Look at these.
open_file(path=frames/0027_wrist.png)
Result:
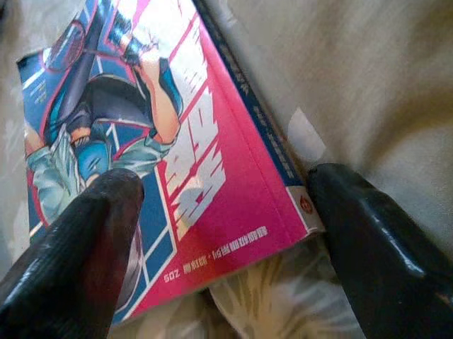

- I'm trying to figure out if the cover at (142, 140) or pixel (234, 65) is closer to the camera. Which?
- Pixel (234, 65)
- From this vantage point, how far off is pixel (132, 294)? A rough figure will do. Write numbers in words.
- Twelve centimetres
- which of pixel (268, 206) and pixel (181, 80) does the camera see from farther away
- Pixel (181, 80)
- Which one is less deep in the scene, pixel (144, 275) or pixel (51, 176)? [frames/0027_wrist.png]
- Pixel (144, 275)
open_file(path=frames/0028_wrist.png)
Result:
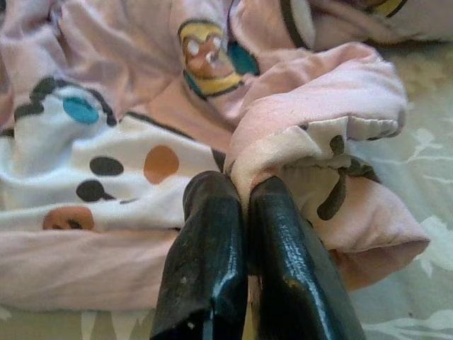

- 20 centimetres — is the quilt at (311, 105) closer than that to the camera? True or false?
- True
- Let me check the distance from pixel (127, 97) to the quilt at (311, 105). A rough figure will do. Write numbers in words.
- Seventeen centimetres
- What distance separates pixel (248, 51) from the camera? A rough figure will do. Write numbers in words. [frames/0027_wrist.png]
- Eleven centimetres
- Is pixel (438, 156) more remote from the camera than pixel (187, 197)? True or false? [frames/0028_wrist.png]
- True
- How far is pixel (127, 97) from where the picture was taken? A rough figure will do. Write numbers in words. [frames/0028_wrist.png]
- Twenty-four centimetres
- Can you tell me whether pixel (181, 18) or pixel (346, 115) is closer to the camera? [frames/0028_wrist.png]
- Pixel (346, 115)
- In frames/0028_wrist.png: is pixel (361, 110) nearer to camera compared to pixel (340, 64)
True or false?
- True
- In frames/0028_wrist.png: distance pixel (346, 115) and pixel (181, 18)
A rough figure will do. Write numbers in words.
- Seventeen centimetres
